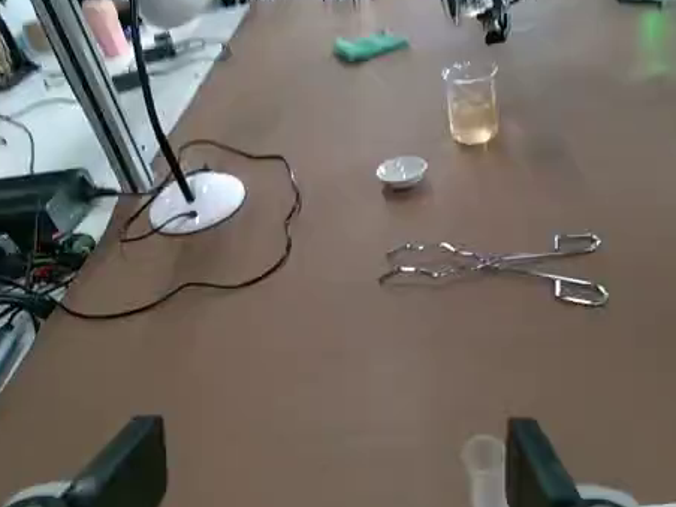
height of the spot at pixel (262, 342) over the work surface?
Relative to the work surface, the height of the spot at pixel (262, 342) is 0.0 centimetres.

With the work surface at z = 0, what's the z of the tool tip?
The tool tip's height over the work surface is 27.1 centimetres.

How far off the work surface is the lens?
The camera is 39.9 centimetres above the work surface.

